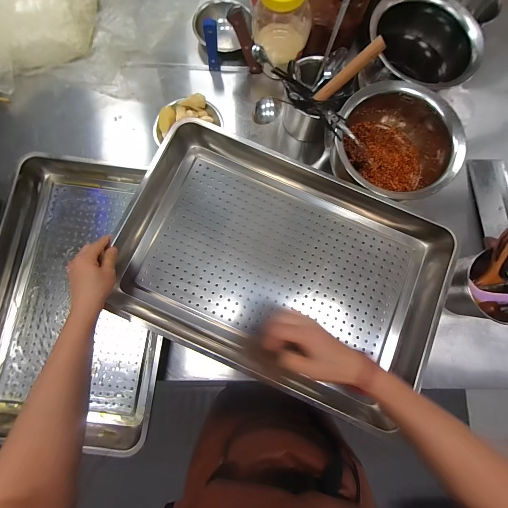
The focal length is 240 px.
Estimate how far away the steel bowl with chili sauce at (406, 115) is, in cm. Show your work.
Opposite edges: (331, 145), (466, 145)
True size ≈ 29.4 cm
Size in pixels = 466 - 331 = 135 px
Distance = focal length · true size / size in pixels = 240 · 29.4 / 135 = 52.3 cm
